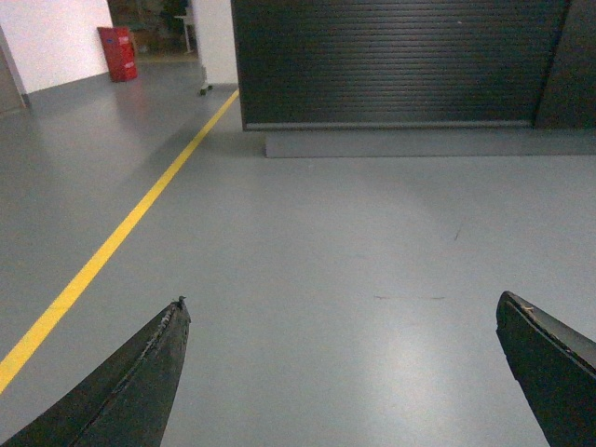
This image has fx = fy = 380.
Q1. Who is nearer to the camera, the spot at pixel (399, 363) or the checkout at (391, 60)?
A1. the spot at pixel (399, 363)

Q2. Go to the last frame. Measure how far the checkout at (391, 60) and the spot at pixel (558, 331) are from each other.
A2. ~173.4 centimeters

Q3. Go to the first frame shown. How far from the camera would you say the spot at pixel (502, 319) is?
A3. ~9.6 centimeters

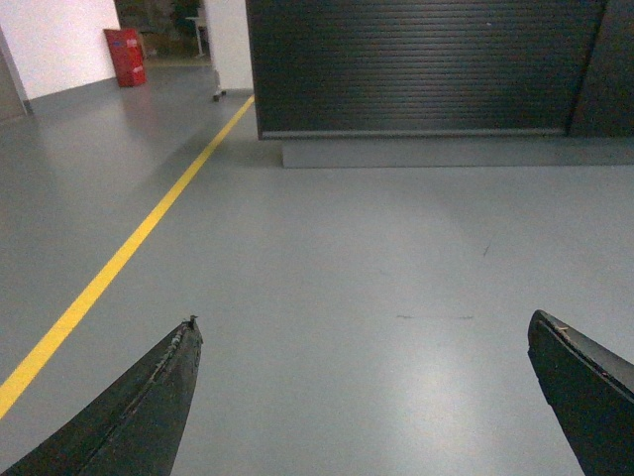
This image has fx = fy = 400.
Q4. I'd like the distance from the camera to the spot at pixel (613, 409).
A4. ~7.3 centimeters

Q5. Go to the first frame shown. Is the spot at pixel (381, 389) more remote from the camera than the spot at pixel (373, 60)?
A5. no

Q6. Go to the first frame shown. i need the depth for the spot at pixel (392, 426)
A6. ~67.8 centimeters

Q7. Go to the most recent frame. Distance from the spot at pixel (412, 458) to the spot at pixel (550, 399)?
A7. ~67.9 centimeters

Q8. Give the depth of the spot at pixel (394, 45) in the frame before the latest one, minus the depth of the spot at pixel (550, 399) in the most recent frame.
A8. 148.4 centimeters

